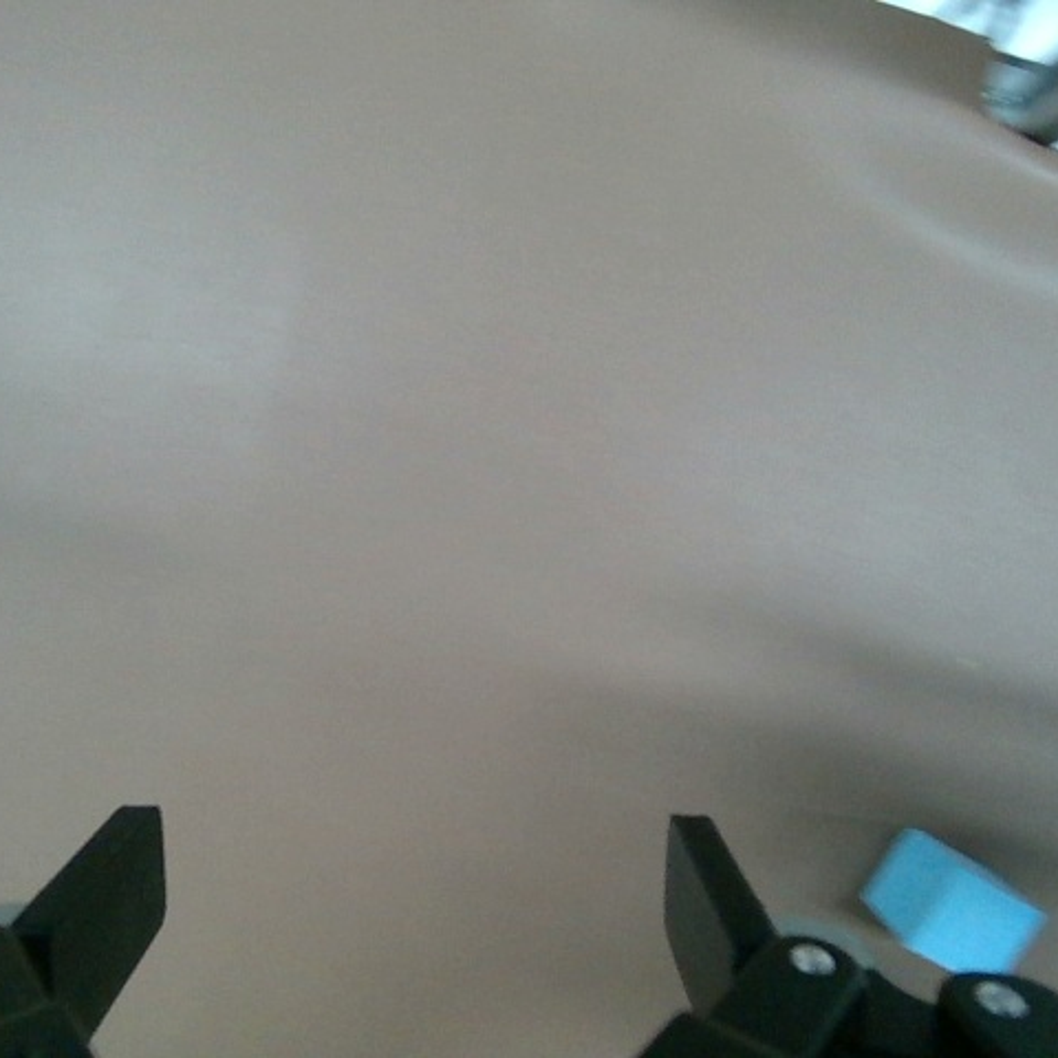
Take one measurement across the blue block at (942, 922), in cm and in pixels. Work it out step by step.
Real span ≈ 6.6 cm
Opposite edges: (922, 957), (978, 864)
Span in the image = √((978 − 922)² + (957 − 864)²) = 109 px
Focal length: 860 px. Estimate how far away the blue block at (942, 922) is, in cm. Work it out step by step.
Depth = focal length × real span ÷ span in the image = 860 × 6.6 ÷ 109 = 52.1 cm
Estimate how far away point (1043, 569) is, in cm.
55.1
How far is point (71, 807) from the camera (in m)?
0.573
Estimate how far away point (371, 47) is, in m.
0.525
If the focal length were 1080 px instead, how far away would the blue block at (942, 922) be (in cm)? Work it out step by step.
Depth = focal length × real span ÷ span in the image = 1080 × 6.6 ÷ 109 = 65.4 cm
